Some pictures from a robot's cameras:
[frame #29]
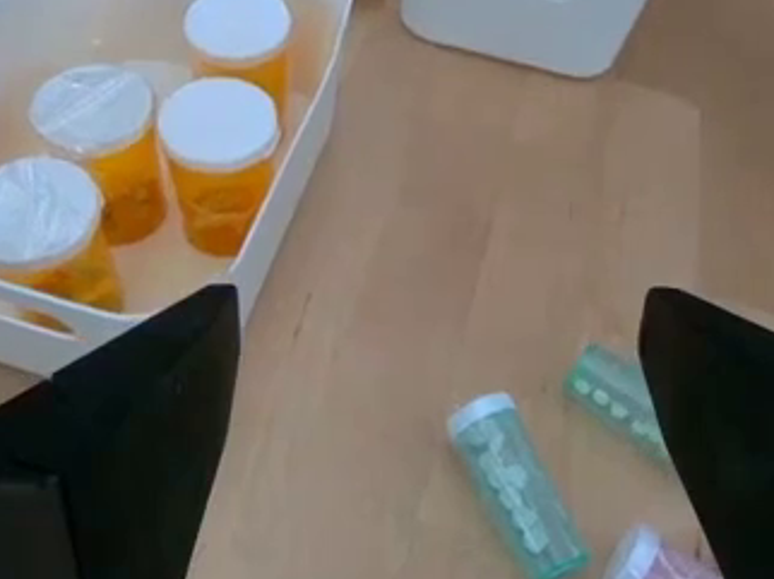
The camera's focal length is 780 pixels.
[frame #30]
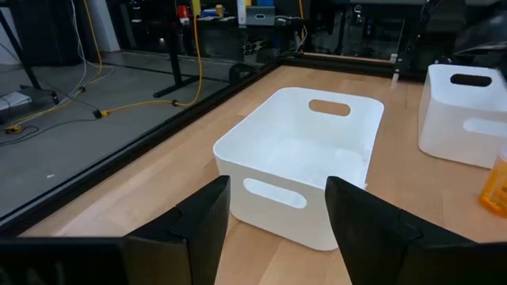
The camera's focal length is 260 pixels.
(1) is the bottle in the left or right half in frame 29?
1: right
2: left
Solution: 2
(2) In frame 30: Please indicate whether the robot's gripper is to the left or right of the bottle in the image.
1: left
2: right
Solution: 1
